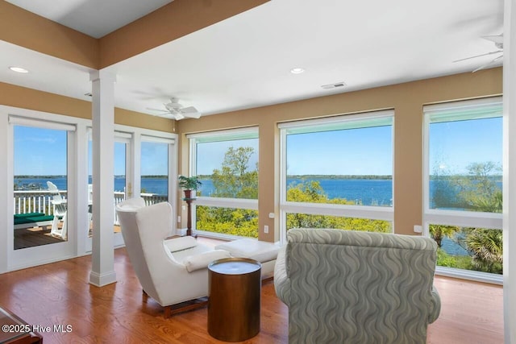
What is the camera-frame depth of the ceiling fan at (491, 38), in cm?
217.8
